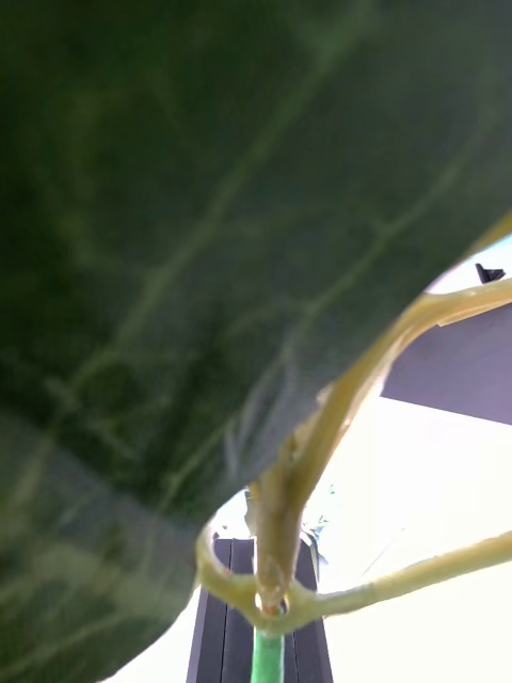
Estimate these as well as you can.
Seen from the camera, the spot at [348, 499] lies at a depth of 634 mm.
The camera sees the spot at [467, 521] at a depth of 496 mm.
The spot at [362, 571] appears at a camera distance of 490 mm.
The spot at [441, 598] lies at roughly 439 mm from the camera.
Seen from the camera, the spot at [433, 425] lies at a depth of 671 mm.
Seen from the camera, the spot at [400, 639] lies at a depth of 428 mm.
